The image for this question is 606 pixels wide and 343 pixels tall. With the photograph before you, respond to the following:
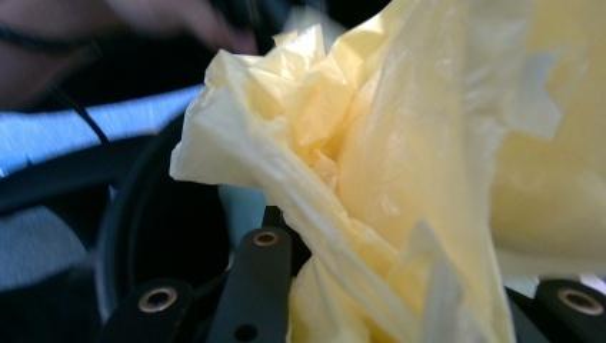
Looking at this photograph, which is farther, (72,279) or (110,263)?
(72,279)

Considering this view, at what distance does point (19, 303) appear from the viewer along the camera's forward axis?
0.395m

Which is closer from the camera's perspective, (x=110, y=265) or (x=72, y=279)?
(x=110, y=265)

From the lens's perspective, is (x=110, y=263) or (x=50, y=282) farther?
(x=50, y=282)

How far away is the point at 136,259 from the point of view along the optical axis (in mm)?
172

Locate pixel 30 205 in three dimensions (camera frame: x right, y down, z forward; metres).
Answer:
(-0.408, 0.051, 0.463)

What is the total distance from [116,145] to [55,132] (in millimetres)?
1199

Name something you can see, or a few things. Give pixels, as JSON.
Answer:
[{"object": "bag", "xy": [400, 156]}]

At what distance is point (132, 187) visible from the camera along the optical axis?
182 millimetres

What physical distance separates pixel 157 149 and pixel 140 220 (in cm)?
4.6

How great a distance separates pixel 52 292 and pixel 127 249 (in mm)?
368

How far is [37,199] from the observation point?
460mm

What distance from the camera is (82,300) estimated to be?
0.414 m

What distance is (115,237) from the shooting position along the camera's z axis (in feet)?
0.548

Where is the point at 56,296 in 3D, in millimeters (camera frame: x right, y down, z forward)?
(-329, 168, 413)

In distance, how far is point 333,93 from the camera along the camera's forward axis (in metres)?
0.130

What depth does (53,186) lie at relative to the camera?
462 mm
